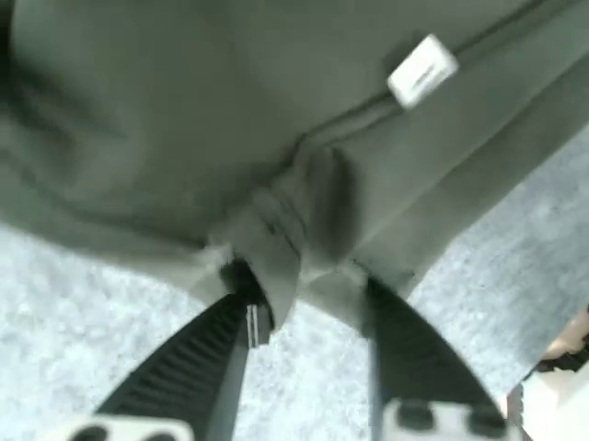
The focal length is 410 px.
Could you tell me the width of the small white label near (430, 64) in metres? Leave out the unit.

0.011

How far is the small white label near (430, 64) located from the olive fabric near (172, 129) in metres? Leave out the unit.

0.072

